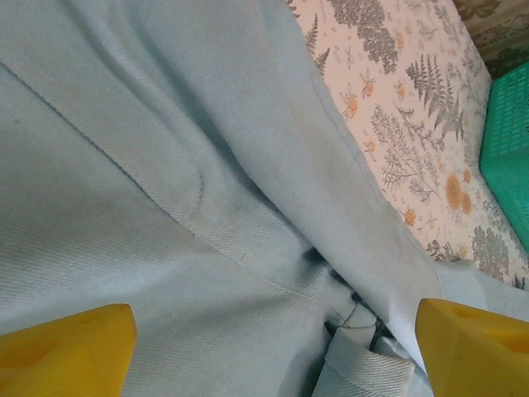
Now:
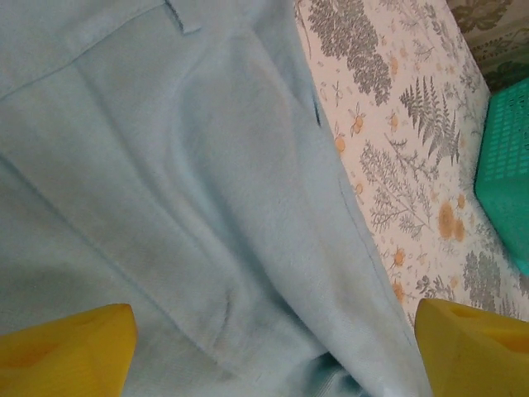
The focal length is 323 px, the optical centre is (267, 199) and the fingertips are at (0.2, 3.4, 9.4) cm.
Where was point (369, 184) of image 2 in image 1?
[380, 144]
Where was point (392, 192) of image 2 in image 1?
[401, 155]
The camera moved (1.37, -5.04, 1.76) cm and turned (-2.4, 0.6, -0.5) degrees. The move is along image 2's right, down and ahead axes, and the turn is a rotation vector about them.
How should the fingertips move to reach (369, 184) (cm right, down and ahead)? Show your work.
In image 1: (380, 144)
Lens distortion: small
With the camera's turn undone = (380, 144) rotated by (2.4, -0.6, 0.5) degrees = (378, 131)
Parallax in y = 131 - 184 = -53 px
Pixels from centre = 131 - 199 = -68 px
Depth = (focal length * move down - pixels from centre * move ahead) / parallax = (323 * (-5.04) - (-68) * 1.76) / (-53) = (-1627.92 - (-119.68)) / (-53) = -1508.24 / (-53) = 28.5 cm
Right of the camera = (x - centre x) * depth / focal length = (369 - 267) * 28.5 / 323 = 9.0 cm
Down from the camera = (y - centre y) * depth / focal length = (184 - 199) * 28.5 / 323 = -1.3 cm
Offset = (right, down, depth) - fingertips = (9.0, -1.3, 28.5) - (0.2, 3.4, 9.4) = (8.8, -4.7, 19.1) cm
Would the fingertips close on that exact spot? no
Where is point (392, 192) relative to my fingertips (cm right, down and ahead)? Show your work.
In image 1: (401, 155)
Lens distortion: small
With the camera's turn undone = (401, 155) rotated by (2.4, -0.6, 0.5) degrees = (398, 143)
Parallax in y = 143 - 192 = -49 px
Pixels from centre = 143 - 199 = -56 px
Depth = (focal length * move down - pixels from centre * move ahead) / parallax = (323 * (-5.04) - (-56) * 1.76) / (-49) = (-1627.92 - (-98.56)) / (-49) = -1529.36 / (-49) = 31.2 cm
Right of the camera = (x - centre x) * depth / focal length = (392 - 267) * 31.2 / 323 = 12.1 cm
Down from the camera = (y - centre y) * depth / focal length = (192 - 199) * 31.2 / 323 = -0.7 cm
Offset = (right, down, depth) - fingertips = (12.1, -0.7, 31.2) - (0.2, 3.4, 9.4) = (11.9, -4.1, 21.8) cm
Would the fingertips close on that exact spot? no
